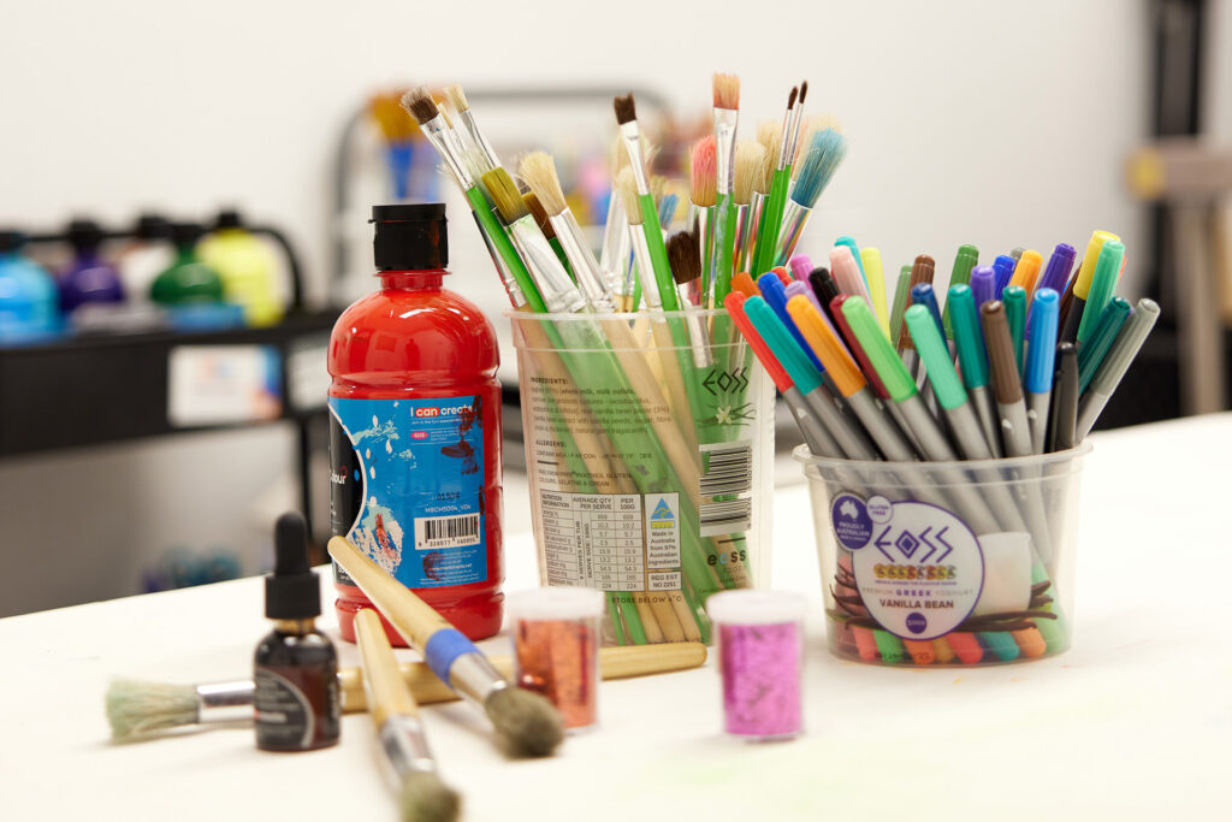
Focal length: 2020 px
The distance between the lens and the glitter jar at pixel [760, 662] is 77 cm.
Checking the dark glass bottle at pixel [295, 654] against the paint bottle in background at pixel [418, 429], the farther from the camera turns out to be the paint bottle in background.
The 3D distance between the dark glass bottle at pixel [295, 654] and the container of brushes at pixel [646, 465] comes to 20 cm.
The straight-line distance between the glitter jar at pixel [760, 662] and the paint bottle in background at pixel [418, 429] is 21 cm.
The distance between the lens and the container of brushes at pixel [646, 465] is 89 cm.
Relative to the camera, the paintbrush at pixel [425, 686] sits at a depth of 82 cm.
The distance separating the surface at [859, 619] and the paintbrush at pixel [425, 686] is roughly 19 cm.
The surface at [424, 243] lies at a distance from the surface at [835, 407] of about 21 cm.
